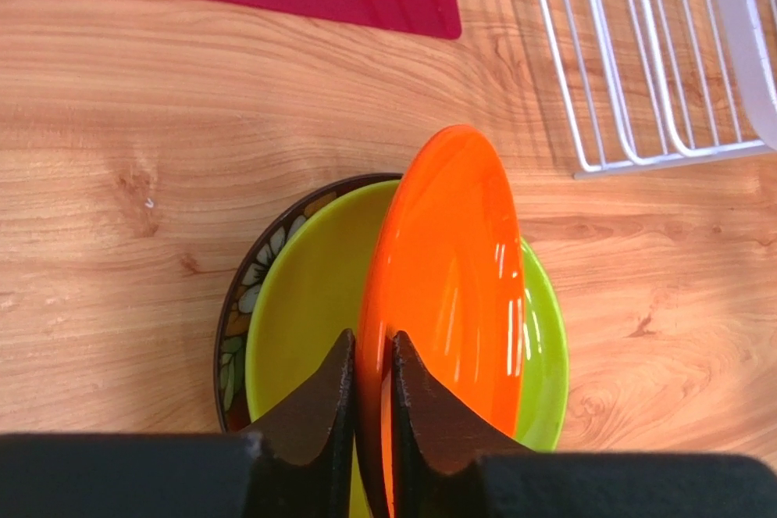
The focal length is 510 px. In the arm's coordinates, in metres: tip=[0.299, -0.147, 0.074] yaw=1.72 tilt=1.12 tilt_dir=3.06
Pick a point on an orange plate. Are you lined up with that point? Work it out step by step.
Orange plate: pixel (443, 280)
Spot straight below the gripper: (304, 353)
Gap right in the picture ≈ 0.034 m
Gap up in the picture ≈ 0.025 m
Picture right, in the arm's axes = (cos(yaw), sin(yaw)) = (cos(1.72), sin(1.72)) = (-0.149, 0.989)
Picture up, in the arm's axes = (-sin(yaw), cos(yaw)) = (-0.989, -0.149)
Move = gap right × picture right + gap up × picture up = 0.034 × (-0.149, 0.989) + 0.025 × (-0.989, -0.149) = (-0.030, 0.030) m
Target = tip + move = (0.299, -0.147) + (-0.030, 0.030) = (0.269, -0.117) m
Length of the move = √((-0.030)² + 0.030²) = 0.042 m
Lined up (within 0.02 m)? 0.042 ≥ 0.02, so no
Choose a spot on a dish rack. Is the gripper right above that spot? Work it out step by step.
Dish rack: pixel (697, 79)
Spot straight below the gripper: (304, 353)
Gap right in the picture ≈ 0.286 m
Gap up in the picture ≈ 0.206 m
Picture right, in the arm's axes = (cos(yaw), sin(yaw)) = (cos(1.72), sin(1.72)) = (-0.149, 0.989)
Picture up, in the arm's axes = (-sin(yaw), cos(yaw)) = (-0.989, -0.149)
Move = gap right × picture right + gap up × picture up = 0.286 × (-0.149, 0.989) + 0.206 × (-0.989, -0.149) = (-0.246, 0.252) m
Target = tip + move = (0.299, -0.147) + (-0.246, 0.252) = (0.053, 0.105) m
Length of the move = √((-0.246)² + 0.252²) = 0.352 m
Lined up (within 0.02 m)? 0.352 ≥ 0.02, so no
